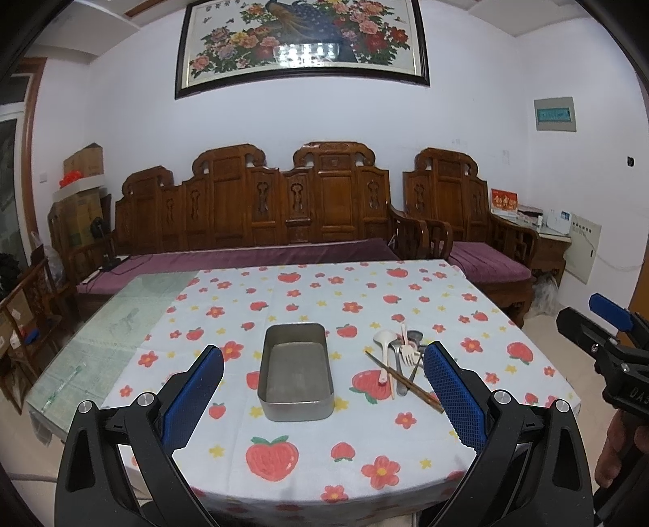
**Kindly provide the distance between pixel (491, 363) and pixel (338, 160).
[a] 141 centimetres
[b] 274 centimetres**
a

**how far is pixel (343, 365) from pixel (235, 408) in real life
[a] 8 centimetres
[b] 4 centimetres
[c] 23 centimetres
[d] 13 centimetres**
c

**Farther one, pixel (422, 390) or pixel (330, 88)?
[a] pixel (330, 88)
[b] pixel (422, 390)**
a

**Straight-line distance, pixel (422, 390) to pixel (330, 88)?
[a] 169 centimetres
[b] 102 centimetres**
a

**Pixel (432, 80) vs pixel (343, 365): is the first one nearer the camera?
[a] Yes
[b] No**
b

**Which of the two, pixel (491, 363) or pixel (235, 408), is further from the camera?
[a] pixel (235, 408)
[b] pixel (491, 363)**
b

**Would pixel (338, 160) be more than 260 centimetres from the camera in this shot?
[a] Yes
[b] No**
b

